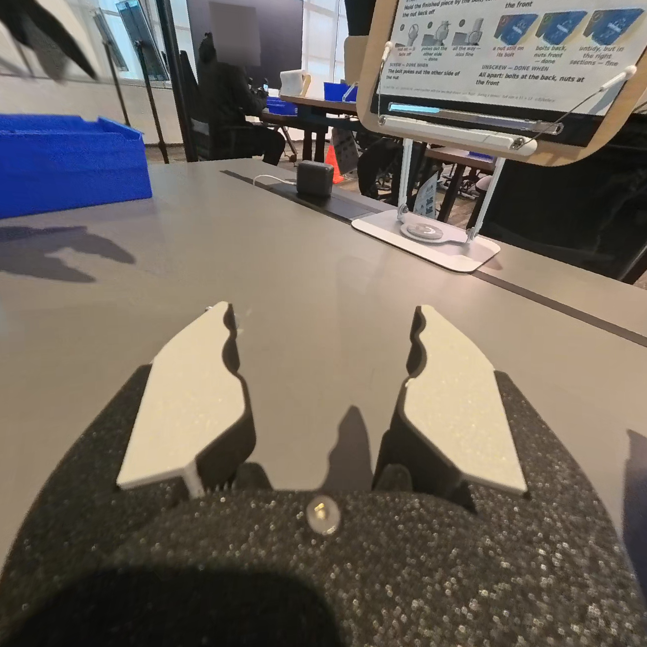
* **sensor-to-tablet stand near (427, 239) distance:** 18.2in
* **point (526, 89) ↔ the tablet stand near (427, 239) distance:** 8.0in
* **the small black box near (314, 178) compared to point (439, 139), nearer:** point (439, 139)
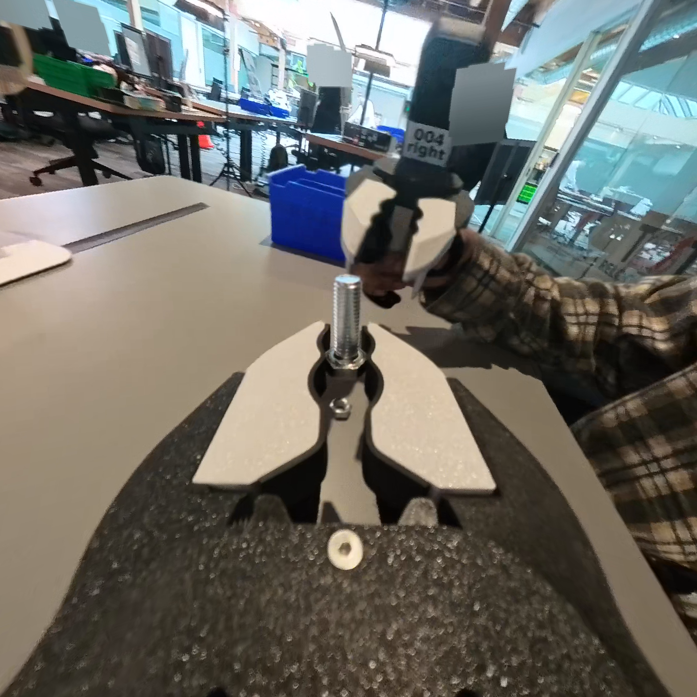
* **sensor-to-small nut near (340, 408) distance:** 9.9in
* **the silver bolt near (346, 325) ↔ the plaid sleeve near (547, 313) distance:** 12.2in
* **the silver bolt near (346, 325) compared to the grey table near (151, 320), nearer:** the silver bolt
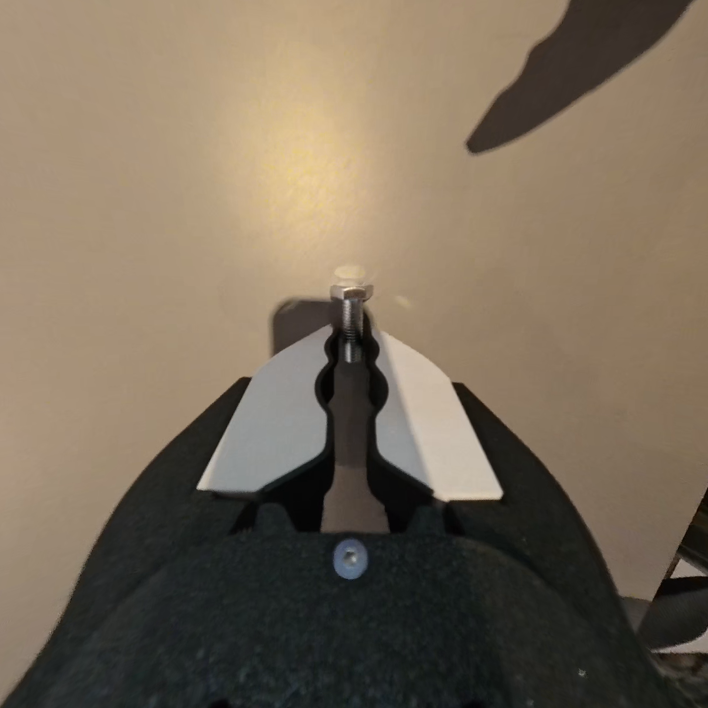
* **sensor-to-point (273, 74) distance:** 4.5in
* **the silver bolt near (349, 321) ↔ the beige-grey table near (191, 191) distance:** 3.3in
* **point (70, 442) compared to point (398, 85), nearer:** point (398, 85)
